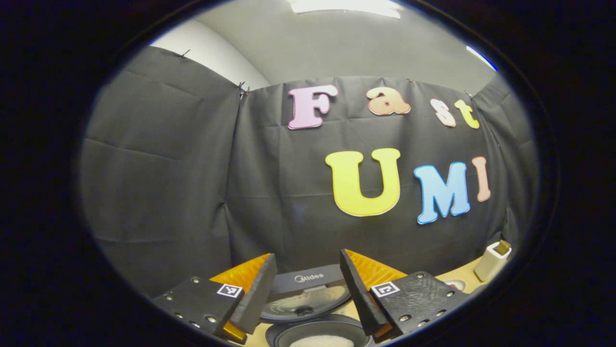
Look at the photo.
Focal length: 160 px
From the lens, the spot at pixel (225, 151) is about 82 cm away.
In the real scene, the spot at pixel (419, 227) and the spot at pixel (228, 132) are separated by 124 cm, point to point.
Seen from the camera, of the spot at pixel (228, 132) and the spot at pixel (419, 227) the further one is the spot at pixel (228, 132).
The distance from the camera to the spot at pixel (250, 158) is 81 cm.
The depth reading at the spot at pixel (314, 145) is 76 cm.
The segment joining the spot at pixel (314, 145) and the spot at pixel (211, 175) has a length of 57 cm.
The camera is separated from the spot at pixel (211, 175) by 71 cm.
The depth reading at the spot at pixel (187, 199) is 54 cm.
